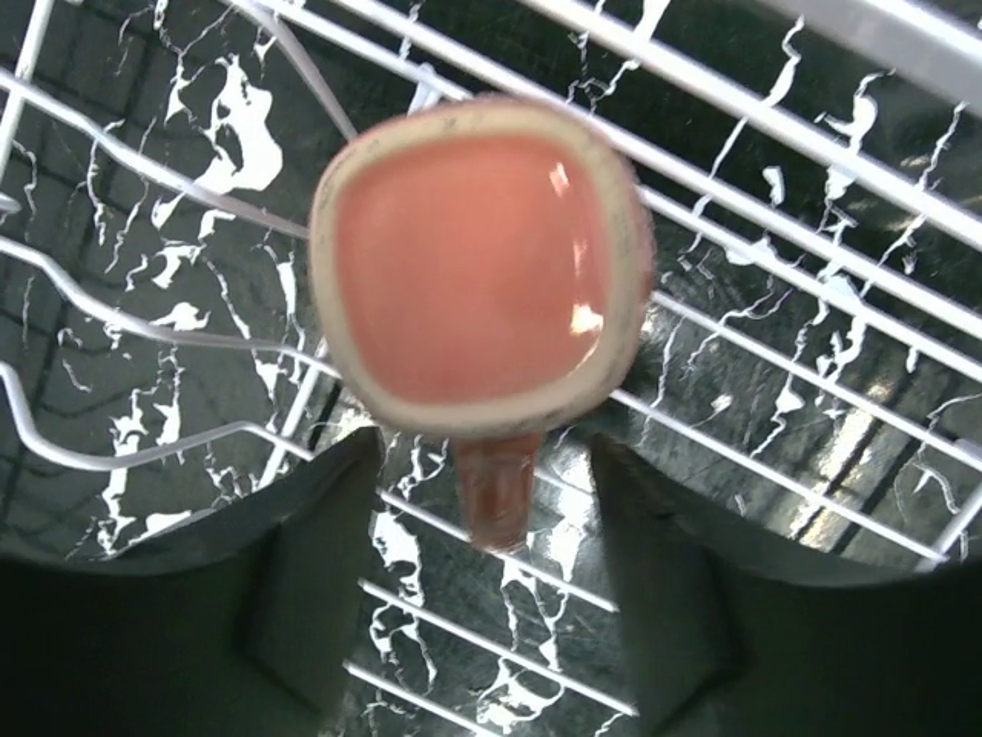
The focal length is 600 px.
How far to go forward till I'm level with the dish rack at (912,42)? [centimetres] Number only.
10.0
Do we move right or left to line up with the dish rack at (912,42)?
right
